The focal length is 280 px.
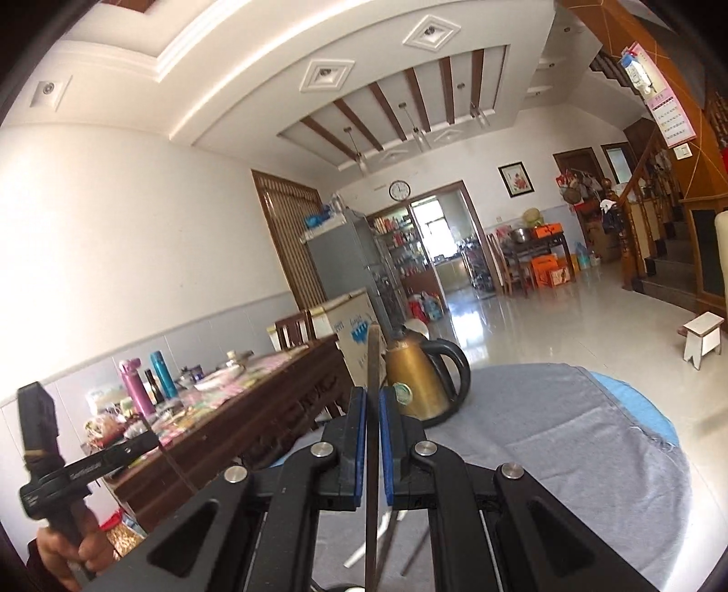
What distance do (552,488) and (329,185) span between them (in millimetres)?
4796

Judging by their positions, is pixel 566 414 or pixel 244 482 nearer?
pixel 244 482

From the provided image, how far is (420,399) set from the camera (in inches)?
23.52

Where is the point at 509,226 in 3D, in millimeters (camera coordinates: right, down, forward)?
(2296, -1552, 3985)

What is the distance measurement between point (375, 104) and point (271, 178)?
1.517m

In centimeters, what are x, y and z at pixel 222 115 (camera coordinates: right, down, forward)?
(-122.6, -172.2, 162.8)

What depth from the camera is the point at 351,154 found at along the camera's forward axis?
11.565 feet

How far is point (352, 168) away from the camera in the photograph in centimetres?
401.0

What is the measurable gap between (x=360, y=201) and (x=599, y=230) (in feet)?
13.943

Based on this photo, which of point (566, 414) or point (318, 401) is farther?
point (318, 401)

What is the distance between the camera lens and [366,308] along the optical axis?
109.26 inches

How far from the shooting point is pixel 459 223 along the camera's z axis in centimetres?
454.0

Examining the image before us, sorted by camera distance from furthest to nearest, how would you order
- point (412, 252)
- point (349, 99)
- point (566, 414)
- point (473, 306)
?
point (412, 252) > point (473, 306) > point (349, 99) > point (566, 414)

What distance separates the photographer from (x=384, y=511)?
0.388m

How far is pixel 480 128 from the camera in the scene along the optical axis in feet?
11.417

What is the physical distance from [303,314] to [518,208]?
410.5 centimetres

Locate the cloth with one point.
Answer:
[569, 437]

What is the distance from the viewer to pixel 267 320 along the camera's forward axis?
7.557 feet
